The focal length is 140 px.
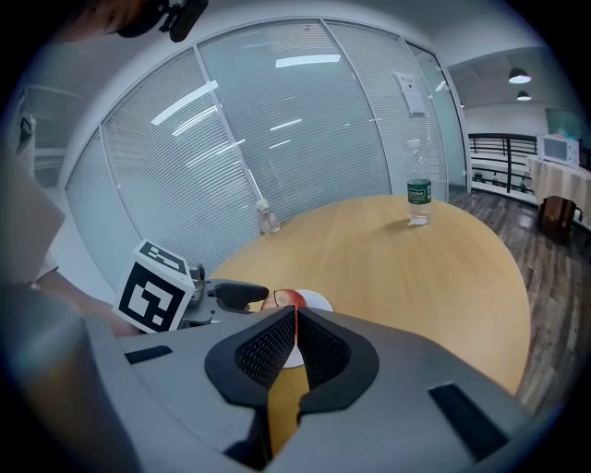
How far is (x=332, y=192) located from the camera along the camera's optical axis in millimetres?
982

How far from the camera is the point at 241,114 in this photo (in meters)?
0.689

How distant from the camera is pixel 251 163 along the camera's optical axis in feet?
2.692

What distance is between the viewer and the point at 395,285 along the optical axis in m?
0.213

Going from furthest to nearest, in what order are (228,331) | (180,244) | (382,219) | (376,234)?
(180,244), (382,219), (376,234), (228,331)

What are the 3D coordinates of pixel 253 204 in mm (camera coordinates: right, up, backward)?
(-296, 223, -917)

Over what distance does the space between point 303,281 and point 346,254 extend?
13.2 centimetres

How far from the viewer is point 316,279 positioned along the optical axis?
31.5cm

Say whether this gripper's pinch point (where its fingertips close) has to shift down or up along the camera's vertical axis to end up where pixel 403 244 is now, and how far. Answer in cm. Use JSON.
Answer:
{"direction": "up", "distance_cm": 3.6}

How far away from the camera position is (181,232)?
33.92 inches

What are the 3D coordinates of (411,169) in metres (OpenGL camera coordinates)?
(0.293, 0.173, -0.276)

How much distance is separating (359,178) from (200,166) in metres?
1.144

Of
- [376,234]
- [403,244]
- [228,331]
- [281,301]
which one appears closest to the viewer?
[228,331]

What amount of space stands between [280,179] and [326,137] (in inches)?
17.55

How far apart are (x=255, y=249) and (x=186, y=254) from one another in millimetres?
728

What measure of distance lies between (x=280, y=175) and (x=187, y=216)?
2.344ft

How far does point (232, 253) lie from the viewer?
1.000 metres

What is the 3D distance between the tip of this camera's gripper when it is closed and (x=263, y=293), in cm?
13.6

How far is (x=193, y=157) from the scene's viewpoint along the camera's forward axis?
723 millimetres

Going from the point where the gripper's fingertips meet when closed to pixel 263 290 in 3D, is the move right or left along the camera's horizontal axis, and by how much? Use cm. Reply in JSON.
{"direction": "left", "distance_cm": 4.9}

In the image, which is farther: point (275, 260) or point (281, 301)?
point (275, 260)

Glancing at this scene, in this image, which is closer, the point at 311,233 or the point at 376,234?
the point at 376,234

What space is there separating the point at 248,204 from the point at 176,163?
597 mm

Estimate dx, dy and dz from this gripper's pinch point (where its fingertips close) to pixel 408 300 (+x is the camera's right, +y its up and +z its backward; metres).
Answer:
(0.187, -0.049, -0.071)

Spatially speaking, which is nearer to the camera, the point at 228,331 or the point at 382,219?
the point at 228,331

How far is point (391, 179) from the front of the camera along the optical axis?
1034 mm

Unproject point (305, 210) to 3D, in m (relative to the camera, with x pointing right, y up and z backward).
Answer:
(0.061, 0.195, -0.990)
